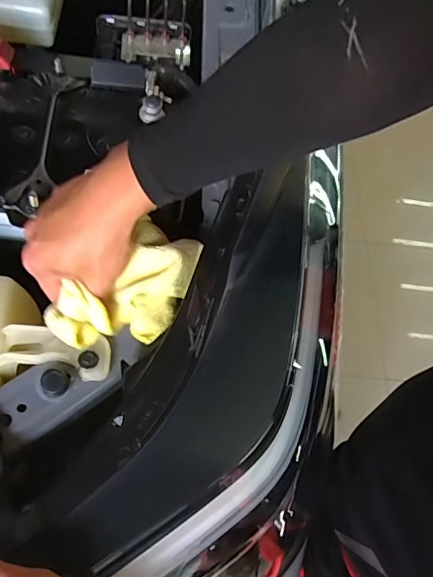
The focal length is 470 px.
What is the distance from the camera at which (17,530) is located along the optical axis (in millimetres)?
285

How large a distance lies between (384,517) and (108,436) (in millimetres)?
214

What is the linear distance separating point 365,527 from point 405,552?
64mm

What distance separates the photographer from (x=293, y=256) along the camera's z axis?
0.405 metres

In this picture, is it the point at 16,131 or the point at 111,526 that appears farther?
the point at 16,131

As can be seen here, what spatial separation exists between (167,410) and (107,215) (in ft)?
0.477

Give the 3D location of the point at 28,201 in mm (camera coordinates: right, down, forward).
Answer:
(-165, -72, 425)

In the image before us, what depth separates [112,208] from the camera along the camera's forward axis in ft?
1.122

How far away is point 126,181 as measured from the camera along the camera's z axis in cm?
33.5

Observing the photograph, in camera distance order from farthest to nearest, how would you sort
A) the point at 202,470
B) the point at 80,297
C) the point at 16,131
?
1. the point at 16,131
2. the point at 80,297
3. the point at 202,470

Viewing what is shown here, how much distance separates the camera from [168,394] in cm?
33.4

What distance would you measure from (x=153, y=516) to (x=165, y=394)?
0.301 ft

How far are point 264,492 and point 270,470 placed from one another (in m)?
0.017

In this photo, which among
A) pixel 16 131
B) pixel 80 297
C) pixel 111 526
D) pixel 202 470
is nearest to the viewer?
pixel 111 526

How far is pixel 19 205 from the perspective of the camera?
43.7cm

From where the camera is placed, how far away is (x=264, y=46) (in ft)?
1.047

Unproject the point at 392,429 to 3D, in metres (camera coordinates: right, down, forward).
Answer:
(0.151, 0.123, 0.397)

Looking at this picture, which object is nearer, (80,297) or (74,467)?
(74,467)

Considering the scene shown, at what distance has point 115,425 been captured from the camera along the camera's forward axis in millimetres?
329

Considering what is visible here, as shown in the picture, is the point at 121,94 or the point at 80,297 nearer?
the point at 80,297

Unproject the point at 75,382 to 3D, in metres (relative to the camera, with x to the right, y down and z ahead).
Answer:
(-0.123, 0.082, 0.395)

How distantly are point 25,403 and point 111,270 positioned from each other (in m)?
0.136

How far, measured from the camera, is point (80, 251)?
35.8 cm
